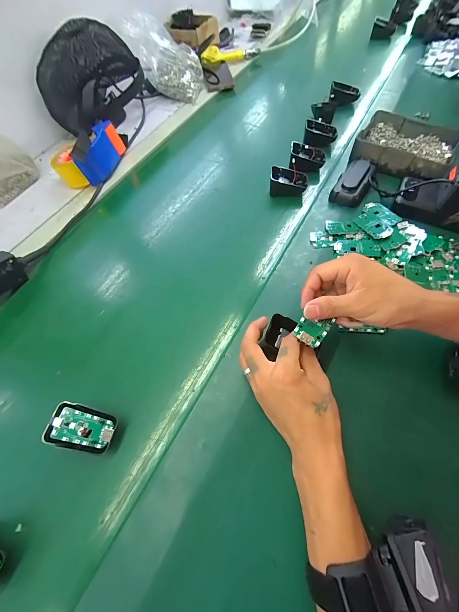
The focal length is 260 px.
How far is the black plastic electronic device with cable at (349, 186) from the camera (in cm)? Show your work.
Opposite edges: (368, 160), (340, 206)
Physical size ≈ 9.4 cm
Size in the image = sqrt((368 - 340)^2 + (206 - 160)^2) = 54 px
Distance from the camera = focal length * physical size / size in the image = 260 * 9.4 / 54 = 45.3 cm
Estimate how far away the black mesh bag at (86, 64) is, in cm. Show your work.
Opposite edges: (75, 17), (75, 136)
Physical size ≈ 28.8 cm
Size in the image = 136 - 17 = 119 px
Distance from the camera = focal length * physical size / size in the image = 260 * 28.8 / 119 = 62.9 cm
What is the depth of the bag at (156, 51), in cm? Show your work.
Opposite edges: (122, 18), (199, 95)
Physical size ≈ 28.7 cm
Size in the image = sqrt((199 - 122)^2 + (95 - 18)^2) = 109 px
Distance from the camera = focal length * physical size / size in the image = 260 * 28.7 / 109 = 68.5 cm
